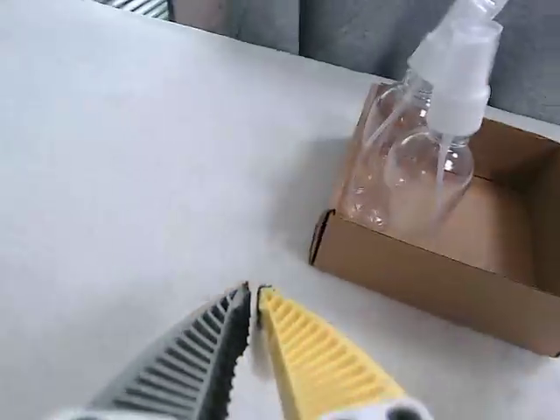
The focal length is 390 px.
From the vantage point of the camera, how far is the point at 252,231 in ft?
0.87

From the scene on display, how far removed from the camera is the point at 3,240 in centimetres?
24.1

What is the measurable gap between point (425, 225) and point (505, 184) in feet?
0.42

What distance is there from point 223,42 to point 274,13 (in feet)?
0.28

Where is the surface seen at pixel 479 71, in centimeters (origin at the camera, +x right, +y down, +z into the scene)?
(9.9, -7.0, 19.7)

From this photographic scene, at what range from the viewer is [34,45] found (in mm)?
380

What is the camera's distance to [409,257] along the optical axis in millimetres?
227

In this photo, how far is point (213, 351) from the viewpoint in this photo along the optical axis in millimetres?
96

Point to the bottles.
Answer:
(428, 166)

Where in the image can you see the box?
(421, 270)

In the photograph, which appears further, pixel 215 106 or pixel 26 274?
pixel 215 106

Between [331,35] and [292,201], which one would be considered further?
[331,35]

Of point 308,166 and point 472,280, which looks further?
point 308,166

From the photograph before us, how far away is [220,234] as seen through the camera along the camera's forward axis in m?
0.26

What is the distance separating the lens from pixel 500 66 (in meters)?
0.45

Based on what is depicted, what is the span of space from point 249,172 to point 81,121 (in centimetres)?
14.2

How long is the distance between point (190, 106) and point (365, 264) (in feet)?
0.68

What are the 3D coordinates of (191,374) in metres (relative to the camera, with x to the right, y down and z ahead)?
(-0.020, 0.036, 0.088)

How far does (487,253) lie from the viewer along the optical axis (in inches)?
11.78
